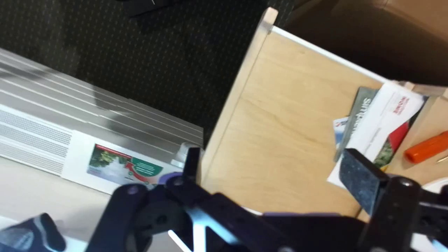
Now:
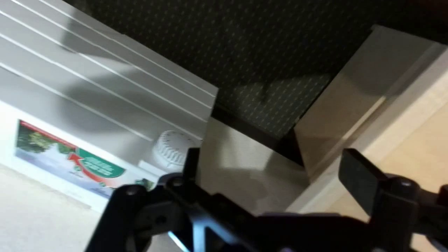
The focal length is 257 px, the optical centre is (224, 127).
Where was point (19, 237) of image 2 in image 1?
hidden
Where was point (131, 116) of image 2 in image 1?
[155, 141]
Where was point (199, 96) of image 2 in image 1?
[192, 132]
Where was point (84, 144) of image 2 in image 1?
[135, 154]
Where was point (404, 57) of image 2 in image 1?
hidden
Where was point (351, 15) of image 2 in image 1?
hidden
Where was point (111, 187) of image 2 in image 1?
[152, 184]
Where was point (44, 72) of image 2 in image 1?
[96, 120]
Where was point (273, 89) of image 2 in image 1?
hidden
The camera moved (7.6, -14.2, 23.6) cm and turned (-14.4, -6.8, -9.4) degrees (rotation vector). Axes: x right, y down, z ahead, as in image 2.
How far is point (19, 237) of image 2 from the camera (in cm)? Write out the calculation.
Match in image 1: hidden, so can't triangulate
Depth by eye ≈ 35.2 cm
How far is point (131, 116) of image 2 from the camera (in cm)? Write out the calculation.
Match in image 1: (155, 141)
Lens distortion: small
Corrected for the turn = (155, 141) rotated by (14.4, 6.8, 9.4) degrees = (190, 67)
Shift in x = 190 - 131 = 59 px
Pixels from centre = 190 - 224 = -34 px
Depth = (focal length * move right - pixels from centre * move ahead) / shift = (257 * 7.6 - (-34) * 23.6) / 59 = (1953.2 - (-802.4)) / 59 = 2755.6 / 59 = 46.7 cm
